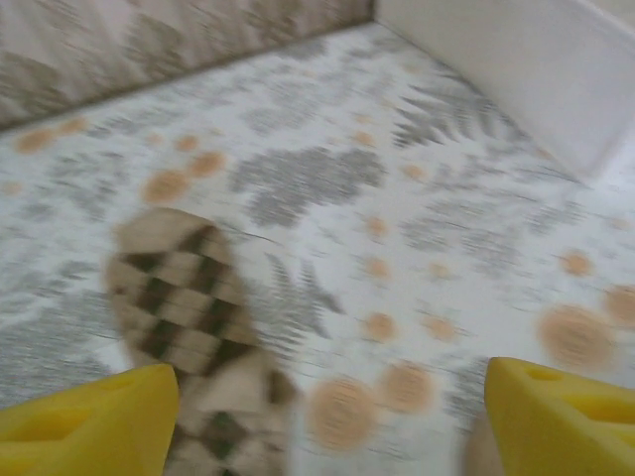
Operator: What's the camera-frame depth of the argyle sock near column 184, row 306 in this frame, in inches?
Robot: 10.2 inches
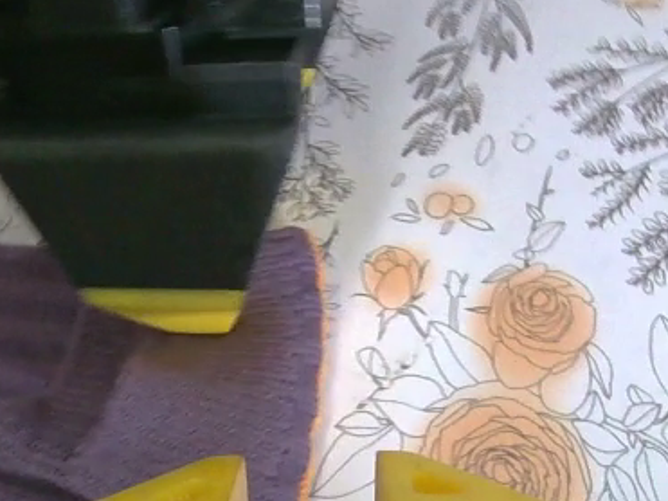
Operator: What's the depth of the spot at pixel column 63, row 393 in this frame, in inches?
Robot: 7.0 inches
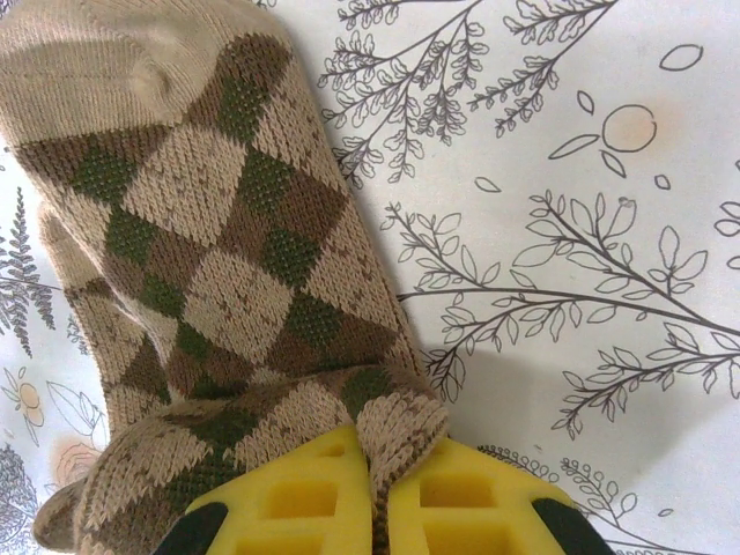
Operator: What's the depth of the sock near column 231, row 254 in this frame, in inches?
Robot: 4.1 inches
